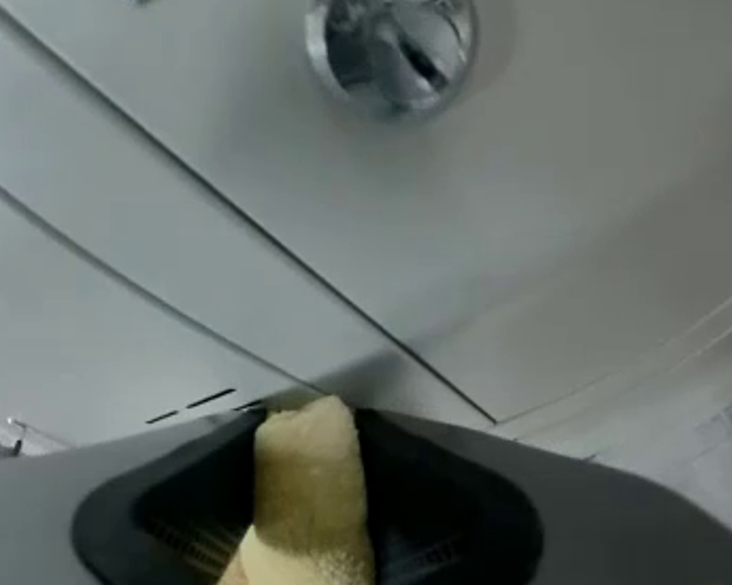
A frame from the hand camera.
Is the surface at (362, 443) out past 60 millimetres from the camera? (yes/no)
Yes
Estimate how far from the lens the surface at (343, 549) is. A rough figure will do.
91 millimetres
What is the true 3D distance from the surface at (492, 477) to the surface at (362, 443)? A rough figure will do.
50 millimetres
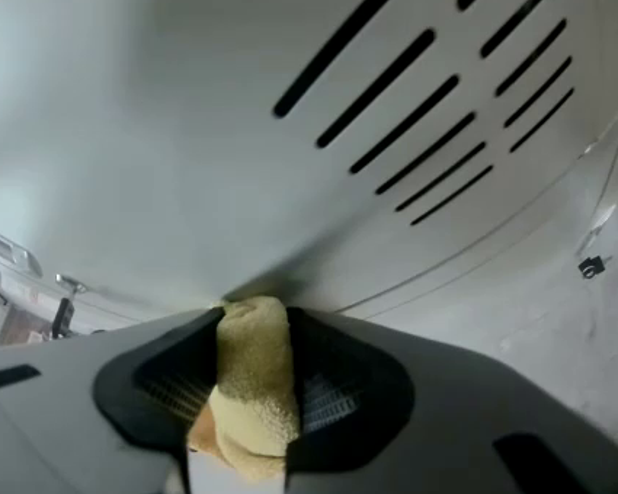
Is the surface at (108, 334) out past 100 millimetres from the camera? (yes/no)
No
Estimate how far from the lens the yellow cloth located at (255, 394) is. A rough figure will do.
93 millimetres
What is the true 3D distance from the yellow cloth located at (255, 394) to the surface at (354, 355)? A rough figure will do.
52 millimetres
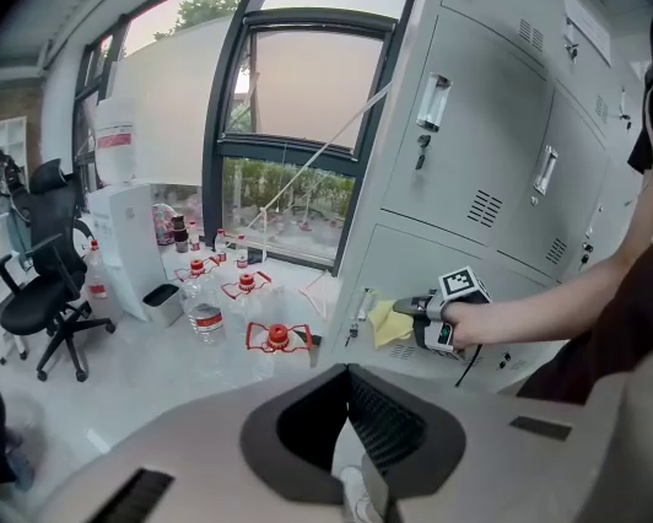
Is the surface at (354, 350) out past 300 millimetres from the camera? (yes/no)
Yes
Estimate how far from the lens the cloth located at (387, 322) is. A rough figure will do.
400 millimetres
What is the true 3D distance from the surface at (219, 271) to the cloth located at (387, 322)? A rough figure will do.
891 millimetres
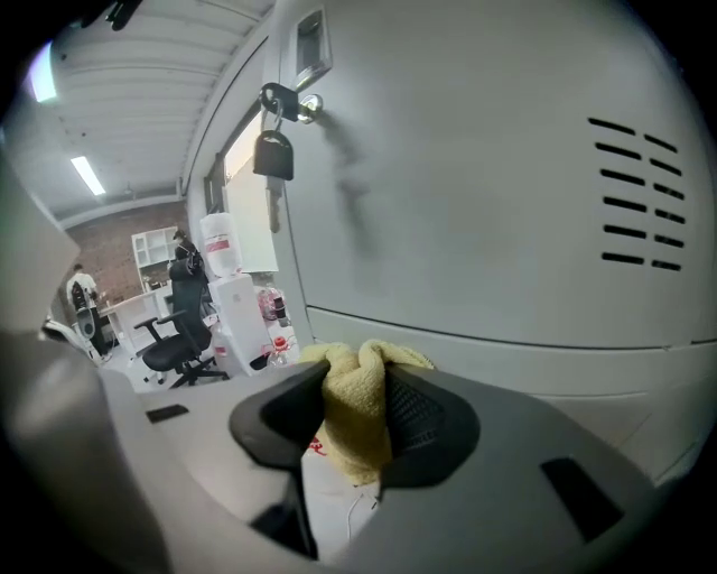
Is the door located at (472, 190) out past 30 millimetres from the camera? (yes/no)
Yes
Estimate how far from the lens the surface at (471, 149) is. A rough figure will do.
51 millimetres
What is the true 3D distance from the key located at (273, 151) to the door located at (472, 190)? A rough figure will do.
95 millimetres
